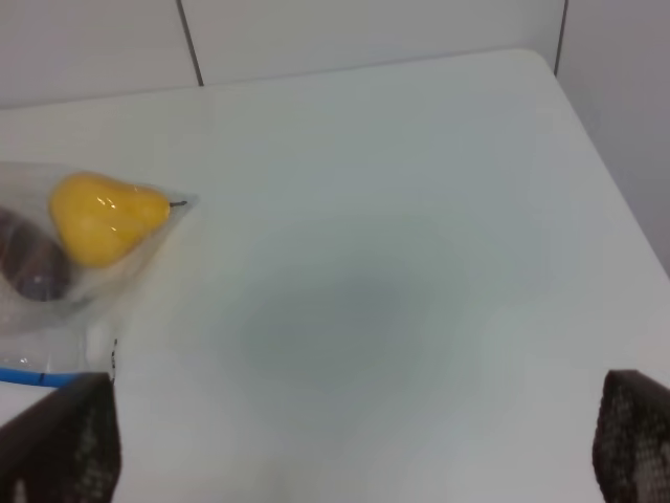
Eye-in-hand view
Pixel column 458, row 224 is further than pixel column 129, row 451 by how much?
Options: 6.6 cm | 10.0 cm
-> 10.0 cm
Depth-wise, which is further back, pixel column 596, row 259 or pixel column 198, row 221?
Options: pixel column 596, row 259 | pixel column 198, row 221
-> pixel column 198, row 221
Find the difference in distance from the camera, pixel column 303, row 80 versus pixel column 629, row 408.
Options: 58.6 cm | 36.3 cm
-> 58.6 cm
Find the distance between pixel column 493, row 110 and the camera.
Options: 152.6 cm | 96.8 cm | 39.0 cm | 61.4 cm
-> 61.4 cm
